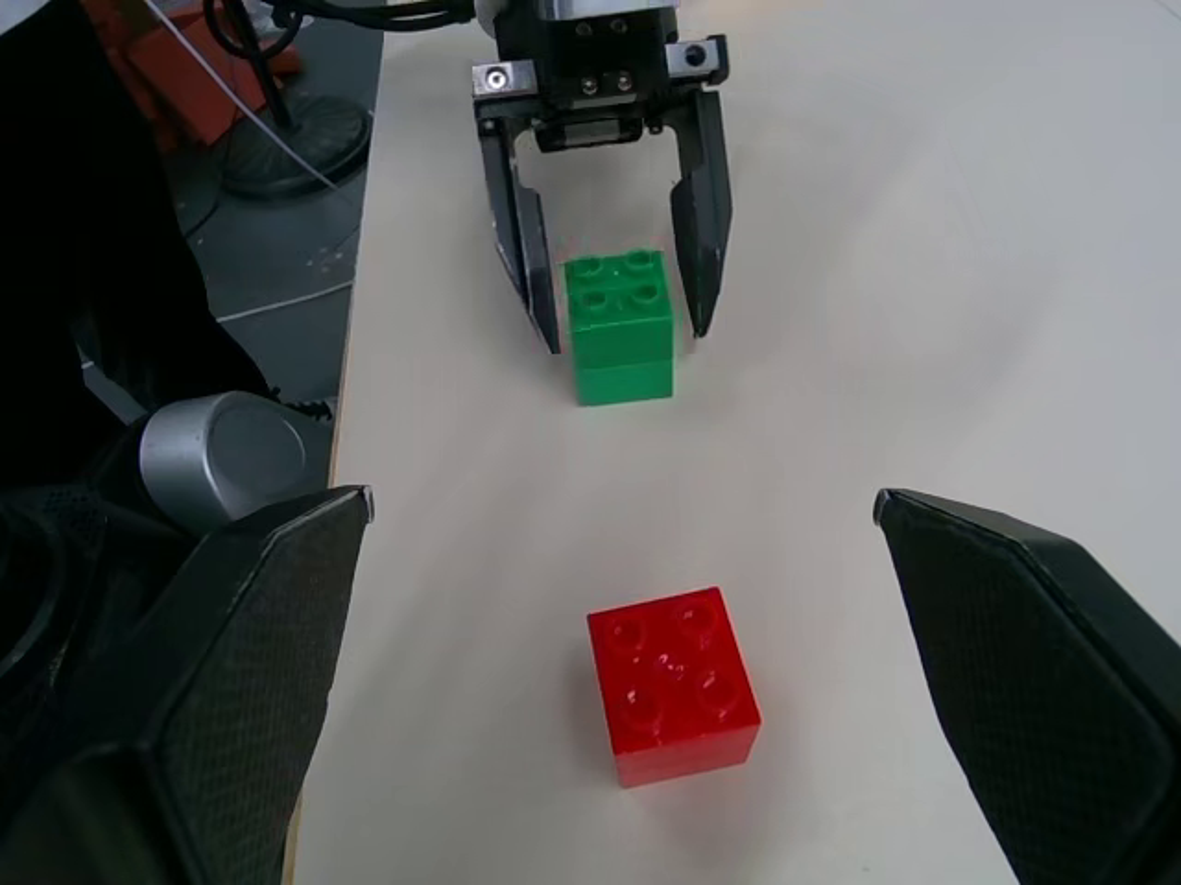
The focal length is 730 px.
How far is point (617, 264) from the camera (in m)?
0.232
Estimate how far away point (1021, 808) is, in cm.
7.0
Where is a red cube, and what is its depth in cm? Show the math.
Location: (678, 699)
Endpoints: (657, 600), (694, 771)
Apparent size = √((694 − 657)² + (771 − 600)²) = 175 px
True size ≈ 3.9 cm
Distance = focal length × true size ÷ apparent size = 730 × 3.9 ÷ 175 = 16.3 cm
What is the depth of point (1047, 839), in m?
0.067
